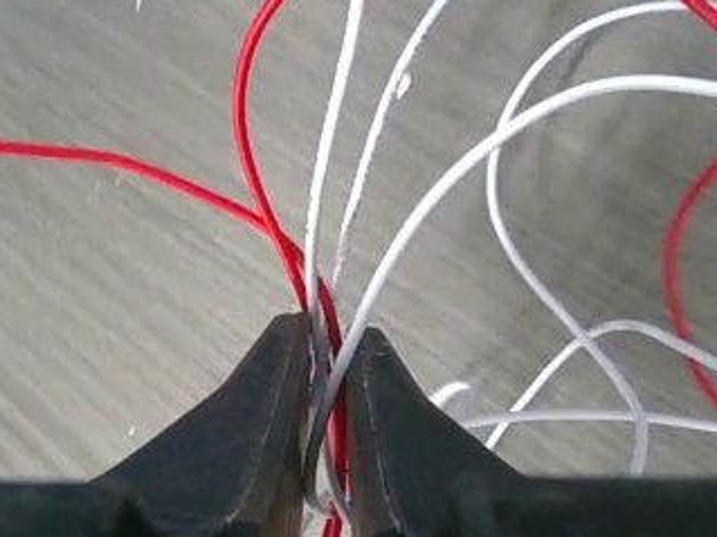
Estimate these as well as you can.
is pixel column 664, row 358 more distant from the lens than pixel column 39, row 304
Write 1 for yes and 0 for no.
0
what is distance between pixel column 149, row 64 and pixel column 482, row 88
3.7in
how far away is pixel column 385, row 214 from the camera in this shot
8.2in
Which one is deeper in the image, pixel column 149, row 64 or pixel column 619, row 187?
Pixel column 149, row 64
Distance of pixel column 482, row 88 from the lens?
7.5in
